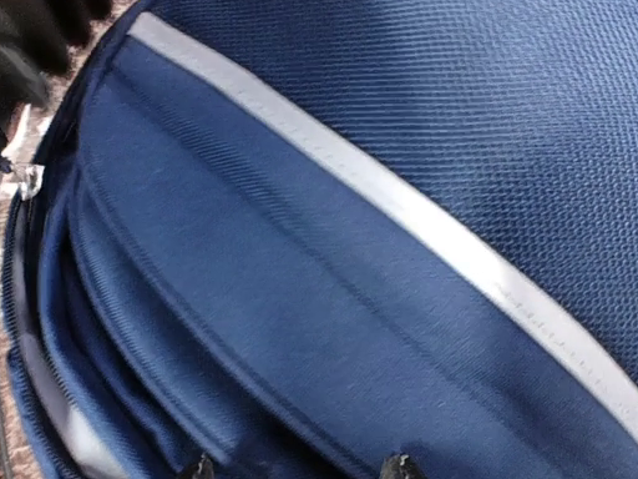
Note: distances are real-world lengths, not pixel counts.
[INFO] measured distance the spot at <543, 409> to the spot at <295, 36>: 4.4 inches
[INFO] front-most of the spot at <126, 329>, the spot at <543, 409>: the spot at <543, 409>
[INFO] camera depth of the spot at <295, 36>: 4.3 inches
